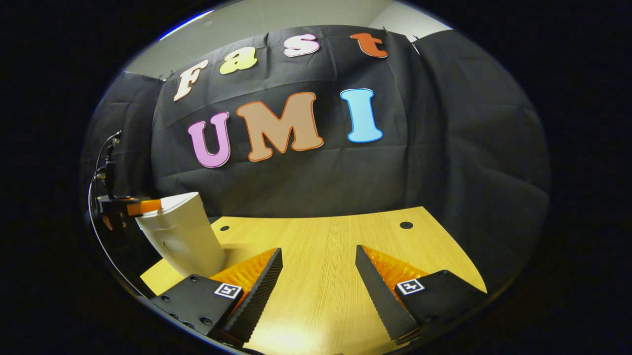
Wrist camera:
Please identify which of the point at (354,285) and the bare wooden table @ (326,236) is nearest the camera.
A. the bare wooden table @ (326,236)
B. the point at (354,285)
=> B
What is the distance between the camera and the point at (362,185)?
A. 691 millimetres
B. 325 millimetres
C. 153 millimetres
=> A
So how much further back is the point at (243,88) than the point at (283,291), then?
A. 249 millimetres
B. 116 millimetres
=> A
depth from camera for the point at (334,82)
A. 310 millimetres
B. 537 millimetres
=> B
